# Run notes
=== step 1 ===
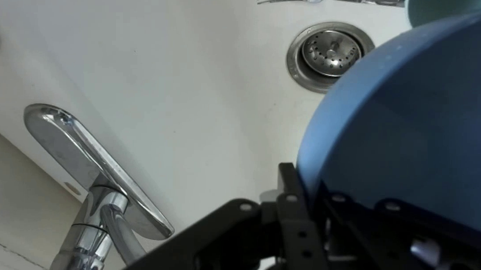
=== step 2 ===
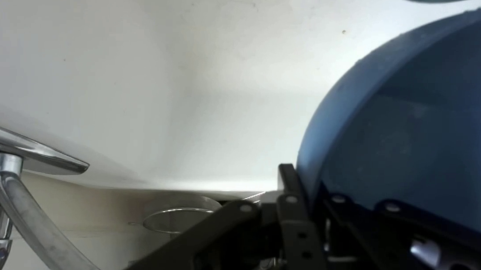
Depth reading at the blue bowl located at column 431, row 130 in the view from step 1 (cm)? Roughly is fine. Approximately 18 cm
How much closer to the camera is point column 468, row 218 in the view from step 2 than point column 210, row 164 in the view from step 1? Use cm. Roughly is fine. 32 cm
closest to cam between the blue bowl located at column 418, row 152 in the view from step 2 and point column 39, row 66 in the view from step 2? The blue bowl located at column 418, row 152 in the view from step 2
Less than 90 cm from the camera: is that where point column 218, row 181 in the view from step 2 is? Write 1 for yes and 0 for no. 1
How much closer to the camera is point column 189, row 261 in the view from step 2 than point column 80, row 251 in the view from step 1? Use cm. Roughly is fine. 23 cm
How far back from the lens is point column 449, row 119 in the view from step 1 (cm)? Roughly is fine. Approximately 18 cm
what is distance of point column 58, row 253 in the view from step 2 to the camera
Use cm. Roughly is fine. Approximately 24 cm
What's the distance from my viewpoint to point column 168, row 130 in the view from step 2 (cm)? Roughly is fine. Approximately 58 cm
